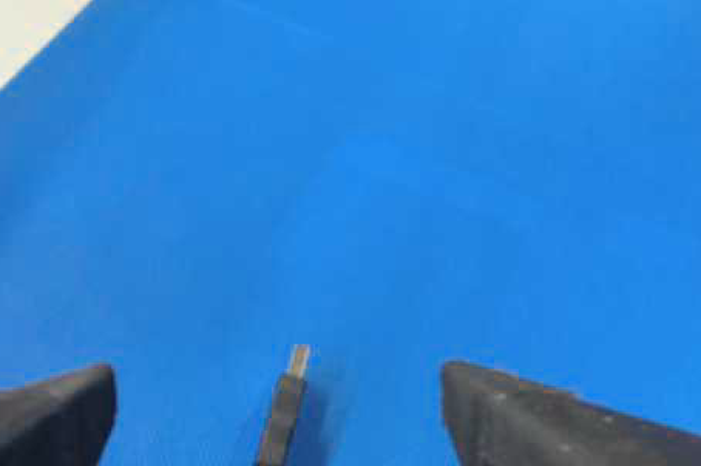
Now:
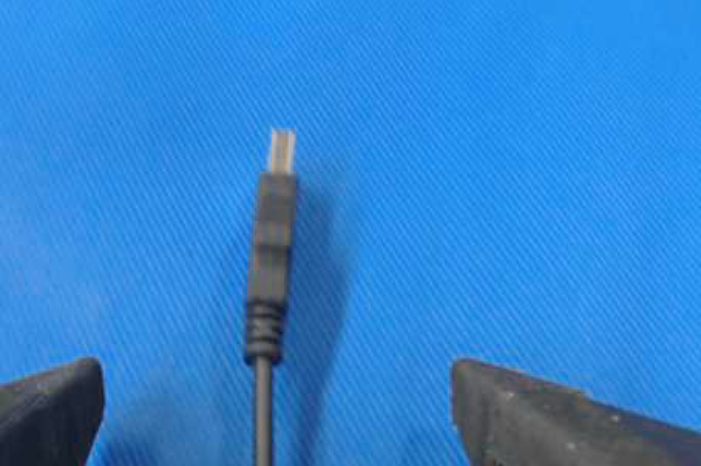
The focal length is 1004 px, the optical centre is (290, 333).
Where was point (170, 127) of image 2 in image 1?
[214, 327]
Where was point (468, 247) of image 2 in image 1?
[419, 448]
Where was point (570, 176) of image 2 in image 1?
hidden
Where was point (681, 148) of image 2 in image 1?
hidden
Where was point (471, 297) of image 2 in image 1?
out of view
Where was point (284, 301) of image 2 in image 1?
out of view
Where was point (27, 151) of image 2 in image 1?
[106, 331]
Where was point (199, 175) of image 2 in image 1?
[231, 366]
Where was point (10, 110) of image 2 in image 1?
[97, 297]
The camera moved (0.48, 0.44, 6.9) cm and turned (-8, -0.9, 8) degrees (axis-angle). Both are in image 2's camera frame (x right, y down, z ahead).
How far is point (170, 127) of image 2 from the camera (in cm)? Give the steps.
Same point in image 1: (214, 327)
Lens distortion: small
Without the rotation = (214, 327) rotated by (8, 0.9, -8) degrees = (219, 196)
Disparity in y = 196 - 127 = 69 px
Pixels from centre = 196 - 333 = -137 px
Depth = (focal length * move down - pixels from centre * move ahead) / disparity = (1004 * 0.44 - (-137) * 6.9) / 69 = (441.76 - (-945.3)) / 69 = 1387.06 / 69 = 20.1 cm
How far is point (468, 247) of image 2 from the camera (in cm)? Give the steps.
Same point in image 1: (419, 448)
Lens distortion: small
Without the rotation = (419, 448) rotated by (8, 0.9, -8) degrees = (439, 288)
Disparity in y = 288 - 247 = 41 px
Pixels from centre = 288 - 333 = -45 px
Depth = (focal length * move down - pixels from centre * move ahead) / disparity = (1004 * 0.44 - (-45) * 6.9) / 41 = (441.76 - (-310.5)) / 41 = 752.26 / 41 = 18.3 cm
